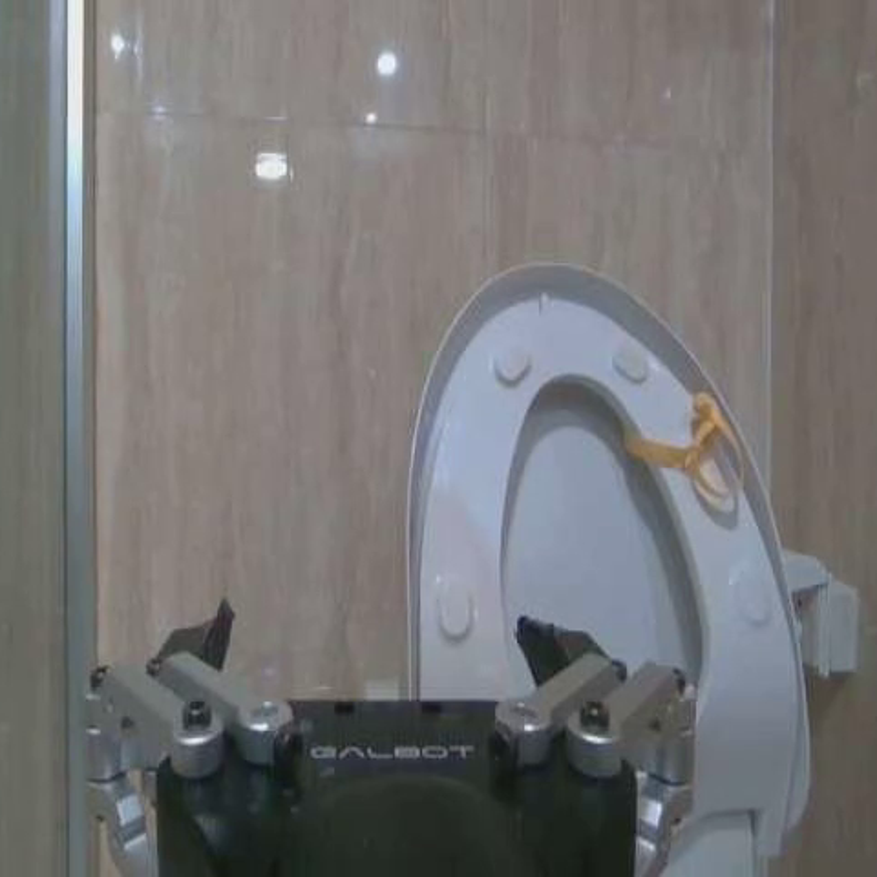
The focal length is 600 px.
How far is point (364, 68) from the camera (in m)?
0.862
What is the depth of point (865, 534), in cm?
78.1
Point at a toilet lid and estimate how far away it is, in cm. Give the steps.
Pixel: (541, 521)
Endpoints: (408, 560), (779, 560)
Size in the image = 779 - 408 = 371 px
Actual size ≈ 35.8 cm
Distance = focal length · actual size / size in the image = 600 · 35.8 / 371 = 57.9 cm
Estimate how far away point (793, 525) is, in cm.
89.1
